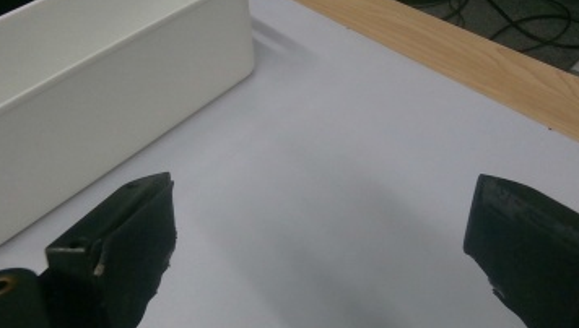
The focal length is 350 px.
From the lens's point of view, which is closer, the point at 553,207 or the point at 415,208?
the point at 553,207

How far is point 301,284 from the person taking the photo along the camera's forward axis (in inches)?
8.59

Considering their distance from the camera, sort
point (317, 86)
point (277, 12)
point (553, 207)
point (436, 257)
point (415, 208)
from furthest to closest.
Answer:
point (277, 12), point (317, 86), point (415, 208), point (436, 257), point (553, 207)

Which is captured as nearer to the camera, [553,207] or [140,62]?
[553,207]

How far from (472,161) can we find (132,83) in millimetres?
249

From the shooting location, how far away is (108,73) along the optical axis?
0.735ft

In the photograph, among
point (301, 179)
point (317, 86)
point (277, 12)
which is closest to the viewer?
point (301, 179)

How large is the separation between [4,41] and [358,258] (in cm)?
29.2

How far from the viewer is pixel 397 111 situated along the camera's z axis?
296 mm

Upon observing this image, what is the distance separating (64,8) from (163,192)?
0.27 m

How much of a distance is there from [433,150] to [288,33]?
0.628 ft

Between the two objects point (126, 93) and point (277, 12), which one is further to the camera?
point (277, 12)

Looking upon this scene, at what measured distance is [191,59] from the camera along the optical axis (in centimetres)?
26.4

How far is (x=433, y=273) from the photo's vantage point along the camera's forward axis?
0.22 m

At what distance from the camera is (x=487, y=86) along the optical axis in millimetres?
330

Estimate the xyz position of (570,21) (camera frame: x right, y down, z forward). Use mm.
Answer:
(1036, -525, 1328)

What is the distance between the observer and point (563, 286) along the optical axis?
0.209 feet

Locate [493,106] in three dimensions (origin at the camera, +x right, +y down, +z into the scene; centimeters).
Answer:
(16.7, -4.7, 29.2)

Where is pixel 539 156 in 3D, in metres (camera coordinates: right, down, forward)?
(0.183, -0.005, 0.260)

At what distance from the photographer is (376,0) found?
42.6 centimetres

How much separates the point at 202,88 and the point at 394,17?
9.64 inches

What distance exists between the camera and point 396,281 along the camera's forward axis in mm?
215

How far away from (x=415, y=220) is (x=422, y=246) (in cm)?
1.9
